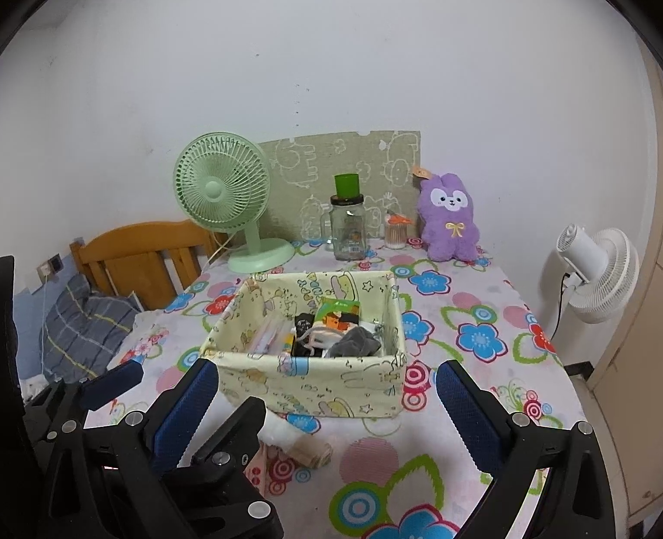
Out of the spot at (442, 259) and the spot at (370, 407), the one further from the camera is the spot at (442, 259).
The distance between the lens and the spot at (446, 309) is 15.8 inches.
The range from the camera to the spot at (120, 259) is 32.6 inches.
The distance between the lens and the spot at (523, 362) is 10.8 inches.
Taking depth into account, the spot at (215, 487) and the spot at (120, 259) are 44.2 inches apart.
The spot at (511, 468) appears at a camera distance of 1.7 inches.
